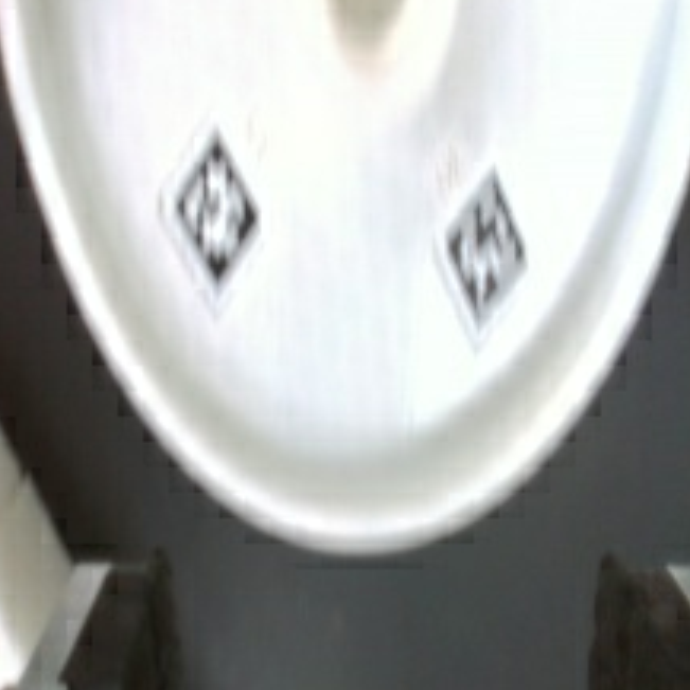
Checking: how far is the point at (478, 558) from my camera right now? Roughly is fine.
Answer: The point at (478, 558) has a depth from the camera of 20 centimeters.
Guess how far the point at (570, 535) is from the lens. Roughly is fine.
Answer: The image puts the point at (570, 535) at a depth of 19 centimeters.
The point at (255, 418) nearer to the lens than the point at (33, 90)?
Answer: No.
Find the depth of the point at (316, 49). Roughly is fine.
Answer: The depth of the point at (316, 49) is 15 centimeters.
